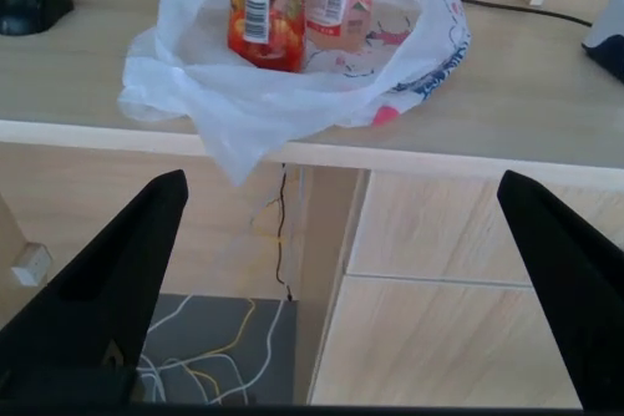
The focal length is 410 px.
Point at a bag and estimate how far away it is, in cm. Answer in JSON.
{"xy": [257, 108], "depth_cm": 24.9}
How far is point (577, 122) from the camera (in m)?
0.353
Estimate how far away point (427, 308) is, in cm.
43.5
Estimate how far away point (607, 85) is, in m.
0.417
